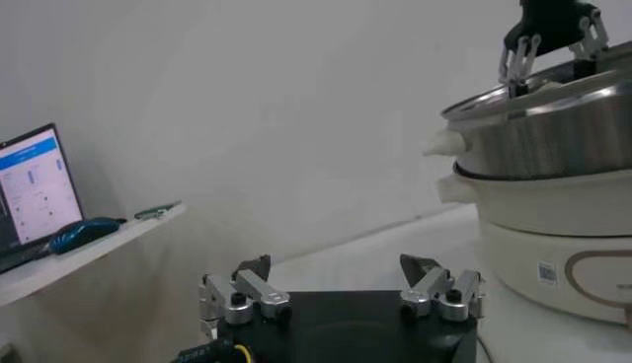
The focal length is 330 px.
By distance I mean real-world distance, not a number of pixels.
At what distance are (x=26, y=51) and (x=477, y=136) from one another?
1001 mm

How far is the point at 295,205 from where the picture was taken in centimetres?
75.3

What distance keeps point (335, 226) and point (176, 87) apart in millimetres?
480

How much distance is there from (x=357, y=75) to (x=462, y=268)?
0.421 m

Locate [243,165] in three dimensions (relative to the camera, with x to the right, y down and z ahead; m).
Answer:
(-0.167, -0.050, 0.751)

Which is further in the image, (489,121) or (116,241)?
(116,241)

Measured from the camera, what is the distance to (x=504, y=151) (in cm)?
29.9

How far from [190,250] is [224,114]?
35.3 centimetres

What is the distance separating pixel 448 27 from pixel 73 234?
75.3 cm

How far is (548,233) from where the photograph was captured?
0.294 meters

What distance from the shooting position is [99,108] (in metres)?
0.775

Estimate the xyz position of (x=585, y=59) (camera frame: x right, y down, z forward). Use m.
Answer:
(0.327, -0.154, 0.392)

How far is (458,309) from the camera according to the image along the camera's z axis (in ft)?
0.486

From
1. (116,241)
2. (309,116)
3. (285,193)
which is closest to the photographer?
(116,241)

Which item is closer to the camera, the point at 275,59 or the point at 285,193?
the point at 275,59

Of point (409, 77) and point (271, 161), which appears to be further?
point (271, 161)

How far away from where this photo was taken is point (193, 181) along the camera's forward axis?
2.555ft

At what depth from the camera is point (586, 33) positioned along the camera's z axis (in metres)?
0.366

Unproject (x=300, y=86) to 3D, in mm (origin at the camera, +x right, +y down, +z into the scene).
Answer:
(-33, -213, 691)

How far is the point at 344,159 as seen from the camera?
71.1 centimetres

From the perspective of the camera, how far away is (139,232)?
527 millimetres

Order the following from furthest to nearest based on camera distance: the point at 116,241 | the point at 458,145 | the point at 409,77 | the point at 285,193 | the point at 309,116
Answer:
the point at 285,193 > the point at 309,116 > the point at 409,77 > the point at 116,241 > the point at 458,145

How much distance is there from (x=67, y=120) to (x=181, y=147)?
304 mm
